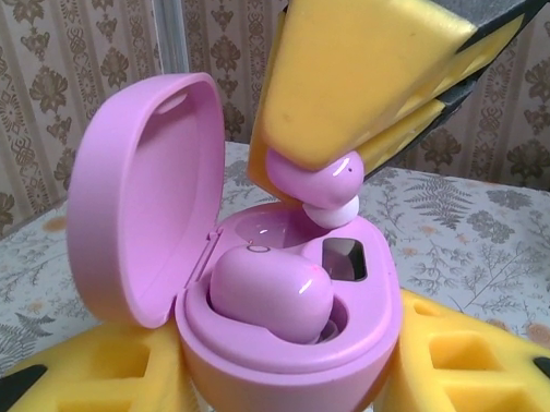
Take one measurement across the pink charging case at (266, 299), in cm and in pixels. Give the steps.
True size ≈ 5.8 cm
Edges: (85, 135), (374, 396)
Apparent size = sqrt((374 - 85)^2 + (396 - 135)^2) = 389 px
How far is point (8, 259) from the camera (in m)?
0.529
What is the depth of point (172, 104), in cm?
7.9
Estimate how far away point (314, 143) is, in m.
0.081
